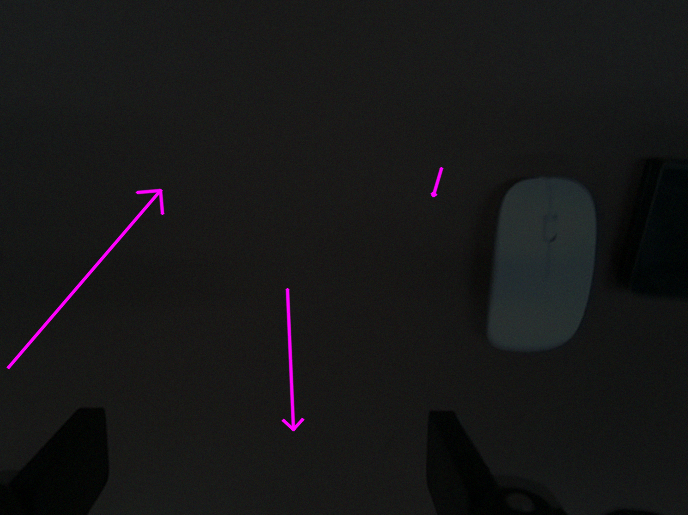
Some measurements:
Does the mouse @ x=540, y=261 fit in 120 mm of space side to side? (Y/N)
Y.

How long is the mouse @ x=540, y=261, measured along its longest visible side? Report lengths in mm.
111 mm.

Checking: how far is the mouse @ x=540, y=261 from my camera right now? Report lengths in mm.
316 mm.

